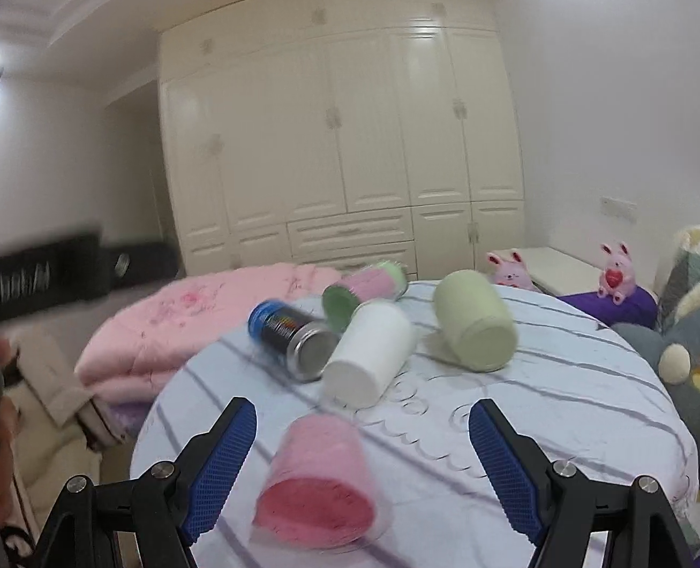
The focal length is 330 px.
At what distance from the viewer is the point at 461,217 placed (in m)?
2.002

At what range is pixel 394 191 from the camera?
1980mm

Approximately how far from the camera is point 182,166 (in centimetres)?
195.1

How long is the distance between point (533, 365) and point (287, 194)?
1921mm

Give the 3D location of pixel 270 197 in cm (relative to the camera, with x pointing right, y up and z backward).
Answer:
(-49.9, 55.2, -200.8)

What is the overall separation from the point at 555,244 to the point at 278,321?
71.49 inches

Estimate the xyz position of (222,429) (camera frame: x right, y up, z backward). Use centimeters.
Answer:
(-4.0, -4.4, -8.9)

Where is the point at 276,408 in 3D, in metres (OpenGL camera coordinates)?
(-0.067, -0.112, -0.279)

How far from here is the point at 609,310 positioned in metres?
0.654

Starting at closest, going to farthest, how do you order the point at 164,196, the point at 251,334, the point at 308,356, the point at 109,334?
the point at 308,356 < the point at 251,334 < the point at 109,334 < the point at 164,196

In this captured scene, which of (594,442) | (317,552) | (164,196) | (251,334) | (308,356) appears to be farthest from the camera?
(164,196)

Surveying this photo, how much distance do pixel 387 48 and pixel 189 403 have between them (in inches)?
85.99

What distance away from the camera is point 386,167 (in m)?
1.941

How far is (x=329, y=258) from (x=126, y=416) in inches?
59.62

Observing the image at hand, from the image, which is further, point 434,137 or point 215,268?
point 215,268

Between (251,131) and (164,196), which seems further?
(164,196)

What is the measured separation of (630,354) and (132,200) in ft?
11.844

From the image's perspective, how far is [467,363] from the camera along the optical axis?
288 millimetres

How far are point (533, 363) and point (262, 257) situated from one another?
6.556 feet

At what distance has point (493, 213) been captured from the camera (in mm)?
1980

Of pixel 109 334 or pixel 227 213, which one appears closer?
pixel 109 334

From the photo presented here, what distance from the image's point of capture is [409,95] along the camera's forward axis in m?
1.795

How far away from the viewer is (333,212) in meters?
2.028
